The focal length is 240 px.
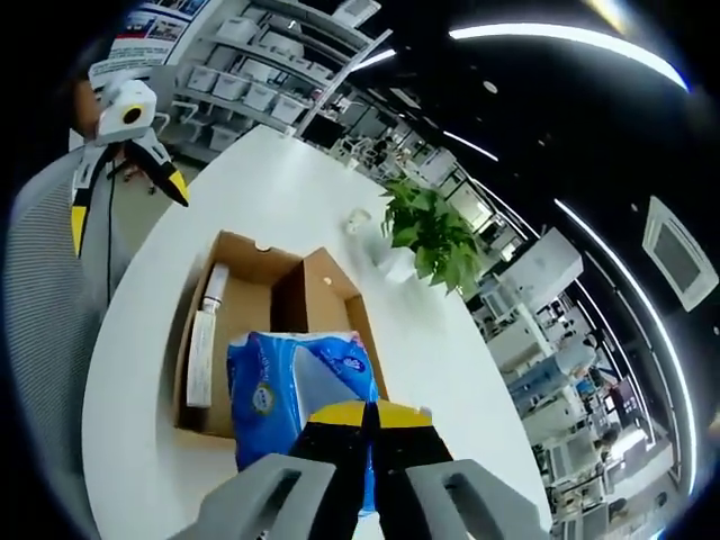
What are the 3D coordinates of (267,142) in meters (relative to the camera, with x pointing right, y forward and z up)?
(-0.526, 0.940, 0.746)

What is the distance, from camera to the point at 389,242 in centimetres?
72.3

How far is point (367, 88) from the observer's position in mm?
4476

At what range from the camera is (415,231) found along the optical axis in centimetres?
57.9

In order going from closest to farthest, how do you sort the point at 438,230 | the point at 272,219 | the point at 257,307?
the point at 257,307 → the point at 272,219 → the point at 438,230

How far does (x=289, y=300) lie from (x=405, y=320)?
37.0 centimetres

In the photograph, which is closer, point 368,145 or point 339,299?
point 339,299

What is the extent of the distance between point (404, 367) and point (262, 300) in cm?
33.2

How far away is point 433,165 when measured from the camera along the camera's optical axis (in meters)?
5.802

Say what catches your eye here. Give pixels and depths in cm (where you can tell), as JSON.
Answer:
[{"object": "wall poster", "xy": [152, 25]}, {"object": "blue soft pack", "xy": [297, 388], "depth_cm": 11.3}]

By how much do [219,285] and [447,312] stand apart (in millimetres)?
788

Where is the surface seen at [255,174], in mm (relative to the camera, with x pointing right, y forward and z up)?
(-387, 658, 386)

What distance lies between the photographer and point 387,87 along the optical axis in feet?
14.623

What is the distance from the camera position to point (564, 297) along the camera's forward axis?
4.928 metres

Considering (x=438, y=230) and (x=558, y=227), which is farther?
(x=558, y=227)

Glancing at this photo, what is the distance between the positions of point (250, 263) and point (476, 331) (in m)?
0.946

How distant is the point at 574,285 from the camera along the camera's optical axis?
15.328ft

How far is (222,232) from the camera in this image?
300 mm
